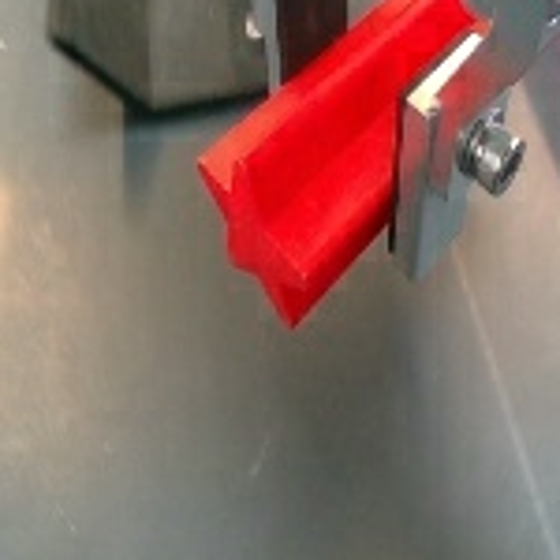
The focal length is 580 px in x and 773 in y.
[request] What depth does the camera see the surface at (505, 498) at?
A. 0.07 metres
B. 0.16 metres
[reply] B
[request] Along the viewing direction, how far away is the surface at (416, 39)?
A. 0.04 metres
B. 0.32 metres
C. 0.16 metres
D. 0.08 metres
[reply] C
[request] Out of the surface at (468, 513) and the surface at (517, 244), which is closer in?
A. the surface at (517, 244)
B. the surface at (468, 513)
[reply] B
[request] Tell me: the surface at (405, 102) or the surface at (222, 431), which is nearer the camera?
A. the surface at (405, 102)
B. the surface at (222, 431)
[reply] A
